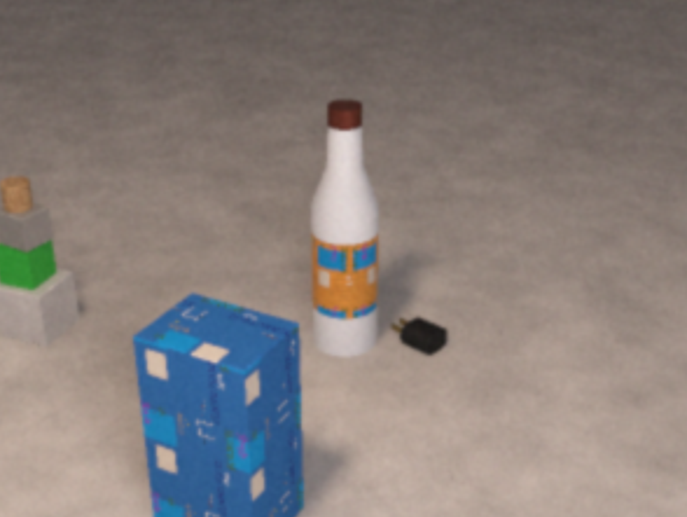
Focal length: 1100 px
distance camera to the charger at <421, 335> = 1004 millimetres
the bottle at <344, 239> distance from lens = 955 millimetres
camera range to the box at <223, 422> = 724 millimetres
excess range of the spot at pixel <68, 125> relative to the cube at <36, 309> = 534 millimetres
